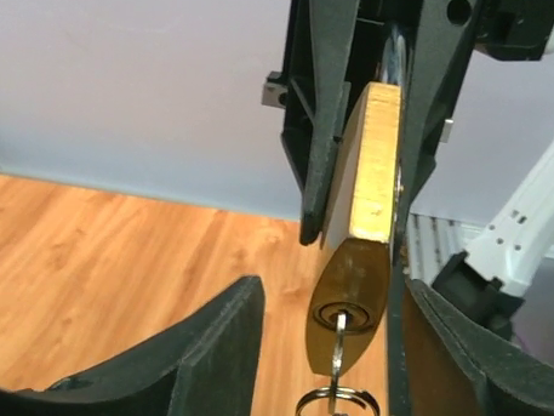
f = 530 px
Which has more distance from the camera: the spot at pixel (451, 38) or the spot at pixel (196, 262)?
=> The spot at pixel (196, 262)
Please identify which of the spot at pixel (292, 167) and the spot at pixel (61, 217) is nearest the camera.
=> The spot at pixel (292, 167)
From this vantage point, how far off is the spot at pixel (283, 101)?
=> 22.0 cm
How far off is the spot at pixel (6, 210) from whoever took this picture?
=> 77.7 cm
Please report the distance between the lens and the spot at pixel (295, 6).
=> 20.1 cm
